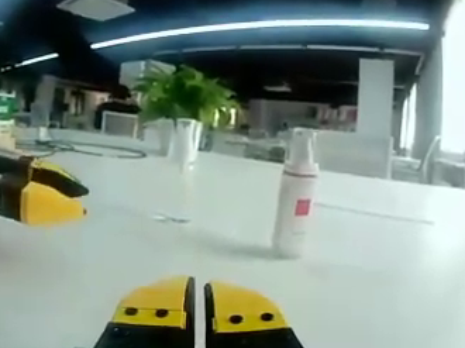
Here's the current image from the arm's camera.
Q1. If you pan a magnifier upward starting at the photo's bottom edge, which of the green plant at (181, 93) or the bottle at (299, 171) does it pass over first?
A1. the bottle

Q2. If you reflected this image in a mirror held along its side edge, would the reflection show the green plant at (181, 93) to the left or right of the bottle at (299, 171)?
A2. right

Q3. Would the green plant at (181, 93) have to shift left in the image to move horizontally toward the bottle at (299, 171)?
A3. no

